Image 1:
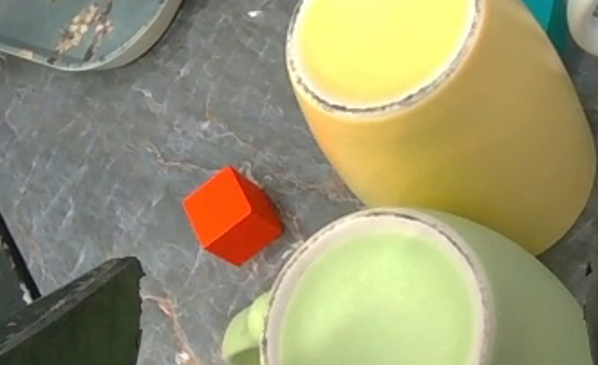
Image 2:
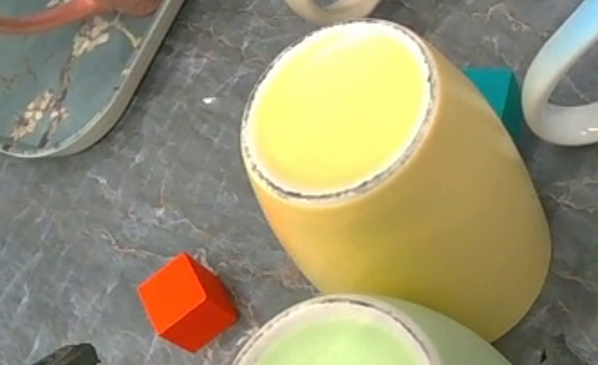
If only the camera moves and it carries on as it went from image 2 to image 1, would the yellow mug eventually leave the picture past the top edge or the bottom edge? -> the top edge
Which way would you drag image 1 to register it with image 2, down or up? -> down
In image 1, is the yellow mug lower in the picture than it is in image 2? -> no
